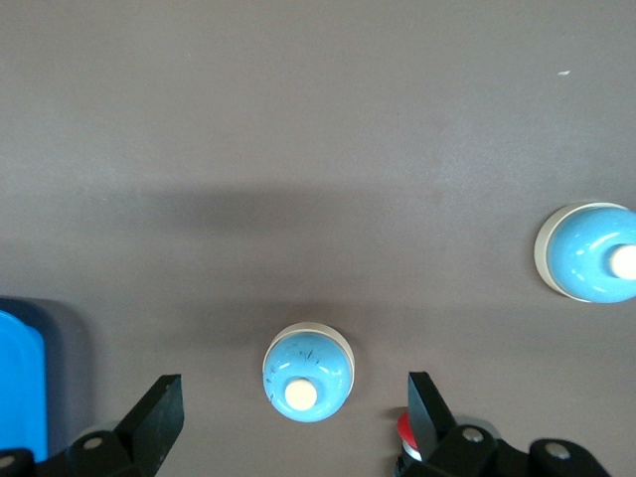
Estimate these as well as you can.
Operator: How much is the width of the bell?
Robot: ~5.9cm.
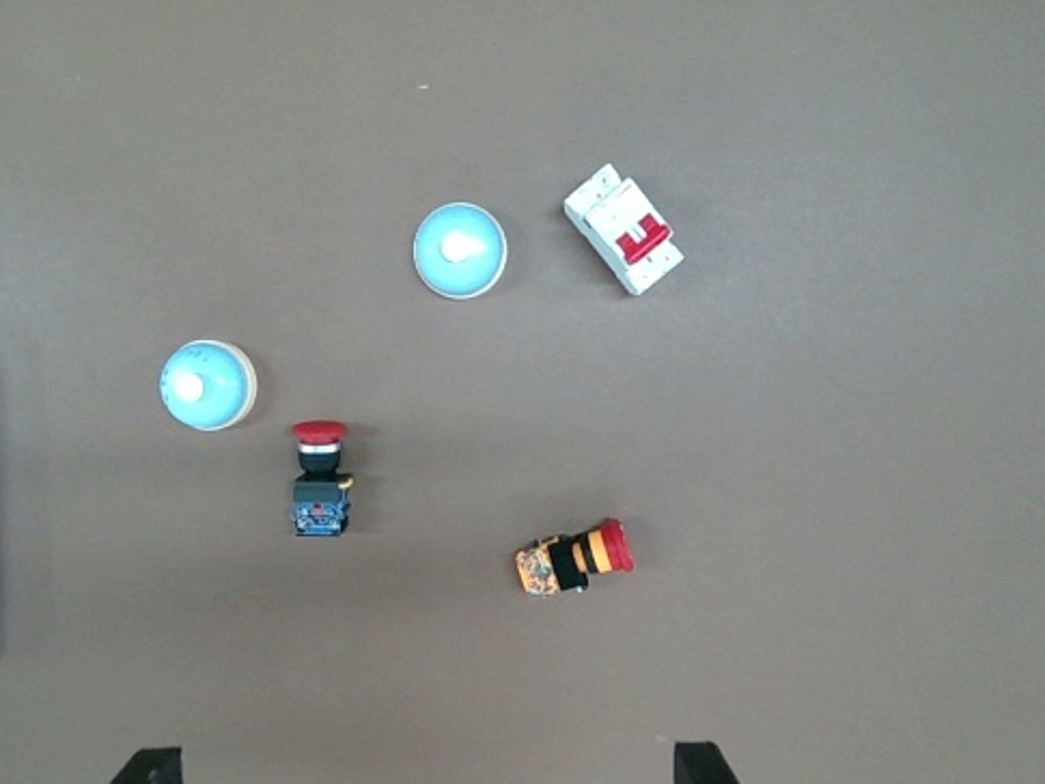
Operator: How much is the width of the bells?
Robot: ~6.2cm.
